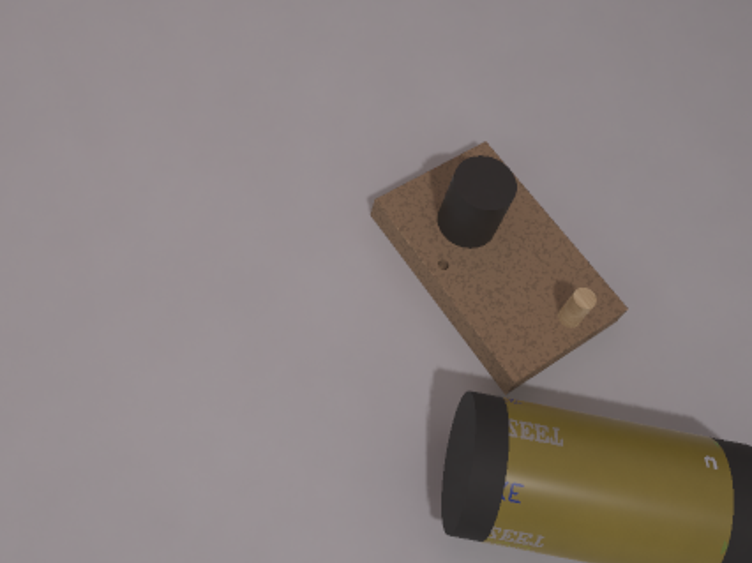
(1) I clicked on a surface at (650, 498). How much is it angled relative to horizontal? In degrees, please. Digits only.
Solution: 17
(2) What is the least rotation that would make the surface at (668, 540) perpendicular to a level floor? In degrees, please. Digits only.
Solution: 43
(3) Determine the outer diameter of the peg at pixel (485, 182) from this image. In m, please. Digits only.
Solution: 0.03
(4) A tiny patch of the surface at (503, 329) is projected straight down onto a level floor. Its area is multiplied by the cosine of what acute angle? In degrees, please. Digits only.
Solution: 0
